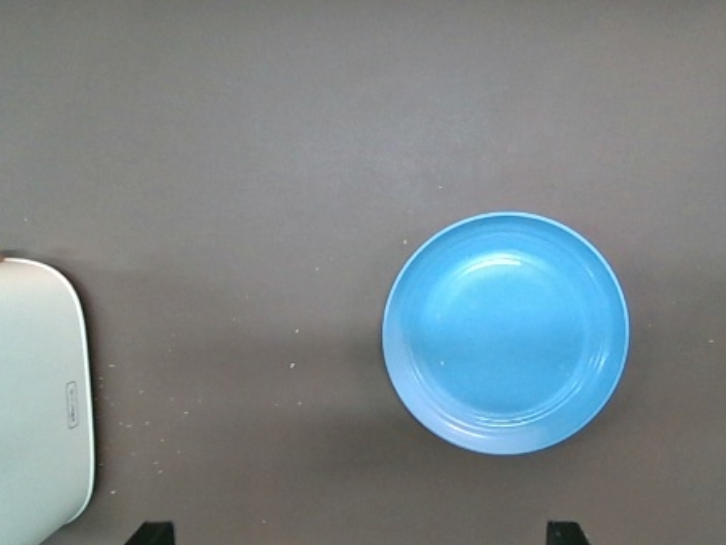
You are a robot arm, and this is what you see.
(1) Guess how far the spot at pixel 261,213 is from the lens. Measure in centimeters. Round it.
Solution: That's 53cm.
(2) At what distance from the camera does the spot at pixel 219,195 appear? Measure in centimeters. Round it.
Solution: 54cm or so.
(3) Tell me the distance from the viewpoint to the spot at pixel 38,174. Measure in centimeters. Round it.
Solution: About 55cm from the camera.
